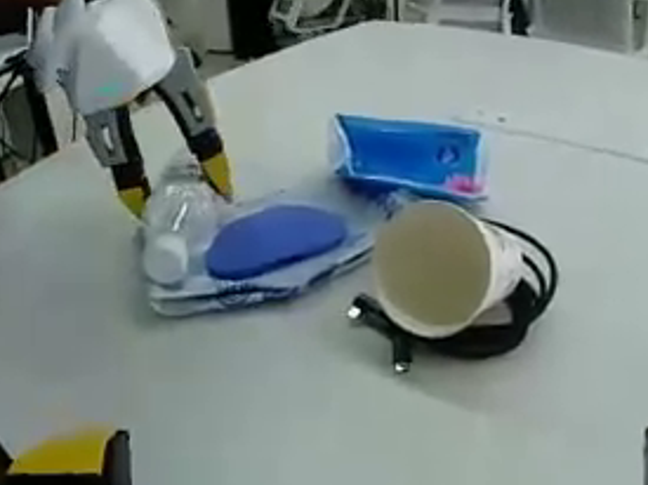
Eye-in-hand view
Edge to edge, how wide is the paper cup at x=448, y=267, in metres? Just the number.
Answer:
0.070
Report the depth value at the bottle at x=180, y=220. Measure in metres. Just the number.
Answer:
0.335
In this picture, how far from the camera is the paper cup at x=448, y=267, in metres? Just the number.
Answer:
0.256
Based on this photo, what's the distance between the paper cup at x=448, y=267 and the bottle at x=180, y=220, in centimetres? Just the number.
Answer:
19.8
